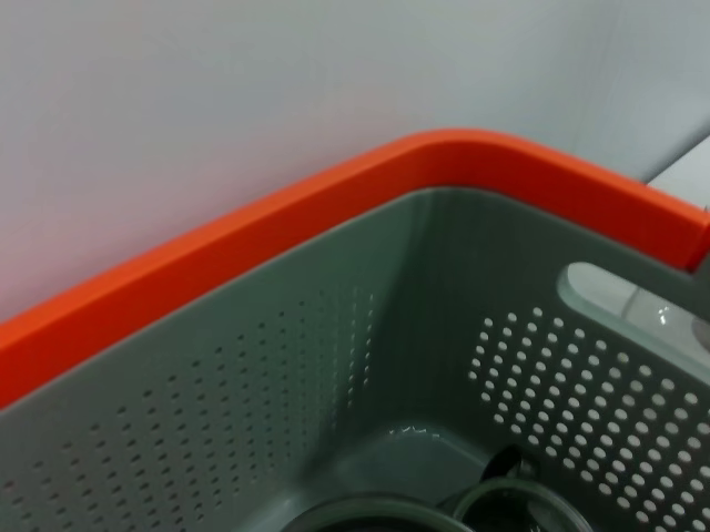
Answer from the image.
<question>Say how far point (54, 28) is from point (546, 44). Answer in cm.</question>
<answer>25.4</answer>
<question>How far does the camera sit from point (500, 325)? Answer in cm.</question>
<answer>31.9</answer>
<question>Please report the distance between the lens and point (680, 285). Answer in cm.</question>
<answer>25.4</answer>
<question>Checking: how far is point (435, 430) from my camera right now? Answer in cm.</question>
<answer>38.2</answer>
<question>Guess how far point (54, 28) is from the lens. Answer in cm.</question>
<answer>17.5</answer>
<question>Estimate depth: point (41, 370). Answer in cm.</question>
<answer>19.6</answer>
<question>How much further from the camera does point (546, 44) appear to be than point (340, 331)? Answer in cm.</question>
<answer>4.7</answer>
